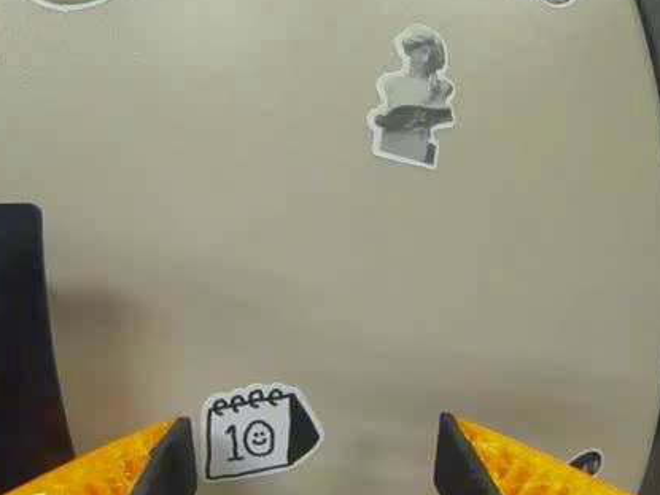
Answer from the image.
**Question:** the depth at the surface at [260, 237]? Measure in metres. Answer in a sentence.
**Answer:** The depth is 0.165 m.

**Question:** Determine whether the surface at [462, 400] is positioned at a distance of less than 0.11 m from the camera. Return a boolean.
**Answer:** False

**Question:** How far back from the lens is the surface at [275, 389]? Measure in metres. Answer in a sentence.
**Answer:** It's roughly 0.169 m from the lens.

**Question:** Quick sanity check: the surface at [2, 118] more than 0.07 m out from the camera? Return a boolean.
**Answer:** True

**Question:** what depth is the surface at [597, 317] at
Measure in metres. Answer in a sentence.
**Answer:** The depth is 0.230 m.

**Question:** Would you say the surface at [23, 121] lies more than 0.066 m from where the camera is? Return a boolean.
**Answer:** True

